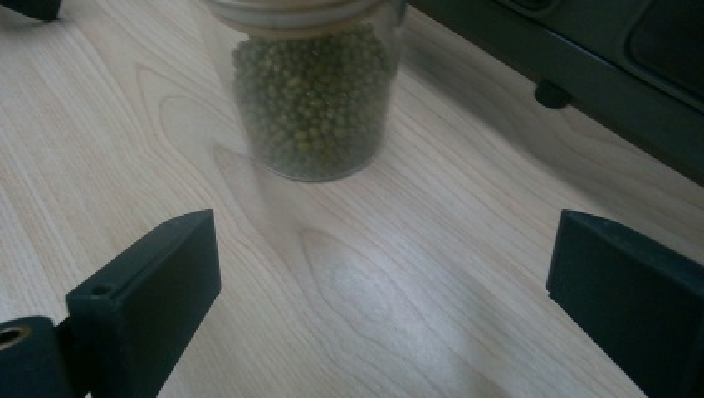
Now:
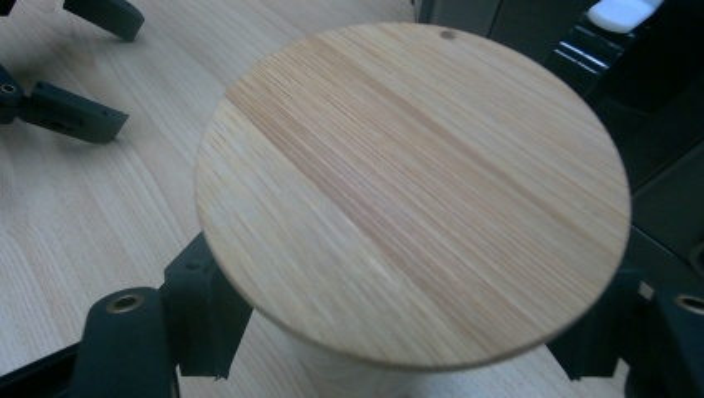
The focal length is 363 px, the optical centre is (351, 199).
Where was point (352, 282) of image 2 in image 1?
out of view
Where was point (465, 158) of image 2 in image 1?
out of view
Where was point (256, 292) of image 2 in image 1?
out of view
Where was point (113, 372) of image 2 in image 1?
on the gripper
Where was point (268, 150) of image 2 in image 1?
out of view
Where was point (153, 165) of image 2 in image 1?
[96, 38]
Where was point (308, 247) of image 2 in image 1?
out of view
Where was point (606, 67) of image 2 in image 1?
out of view
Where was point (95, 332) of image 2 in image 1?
on the gripper
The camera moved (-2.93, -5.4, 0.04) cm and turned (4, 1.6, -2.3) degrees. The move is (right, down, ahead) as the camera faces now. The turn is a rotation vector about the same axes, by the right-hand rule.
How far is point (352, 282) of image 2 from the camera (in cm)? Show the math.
Same point in image 1: out of view, so can't triangulate
Depth ≈ 5.5 cm
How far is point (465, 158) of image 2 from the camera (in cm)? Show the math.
Same point in image 1: out of view, so can't triangulate
Depth ≈ 6.6 cm
